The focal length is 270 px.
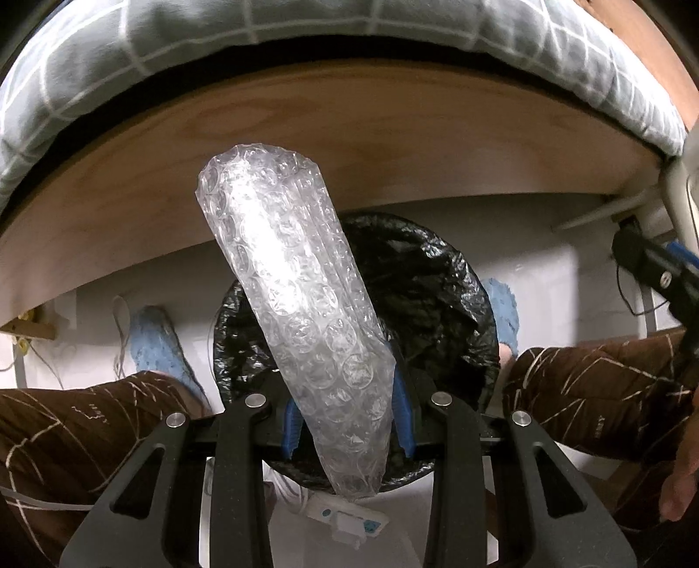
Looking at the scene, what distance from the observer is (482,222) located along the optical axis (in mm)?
544

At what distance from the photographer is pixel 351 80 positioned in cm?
11.5

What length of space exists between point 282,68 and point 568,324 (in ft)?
2.559

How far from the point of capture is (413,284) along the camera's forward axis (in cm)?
31.0

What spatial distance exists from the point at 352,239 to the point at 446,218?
34.5 centimetres

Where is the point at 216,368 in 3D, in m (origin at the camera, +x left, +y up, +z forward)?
(0.121, -0.074, 0.220)

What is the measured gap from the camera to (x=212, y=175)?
0.082 metres

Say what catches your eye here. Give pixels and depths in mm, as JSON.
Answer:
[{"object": "bubble-wrap roll", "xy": [297, 305], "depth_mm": 80}]

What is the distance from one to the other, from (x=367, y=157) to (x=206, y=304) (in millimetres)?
431

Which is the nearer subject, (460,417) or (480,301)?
(460,417)

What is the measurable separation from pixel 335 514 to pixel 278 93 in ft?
1.975

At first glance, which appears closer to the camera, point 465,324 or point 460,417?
point 460,417

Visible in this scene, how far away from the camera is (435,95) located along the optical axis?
0.432 feet

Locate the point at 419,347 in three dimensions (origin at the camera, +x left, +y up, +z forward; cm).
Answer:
(-10.0, -8.3, 35.8)

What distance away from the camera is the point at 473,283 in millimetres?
250

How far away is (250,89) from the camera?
105 millimetres

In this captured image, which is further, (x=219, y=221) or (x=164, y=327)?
(x=164, y=327)

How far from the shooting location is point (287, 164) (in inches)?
3.59
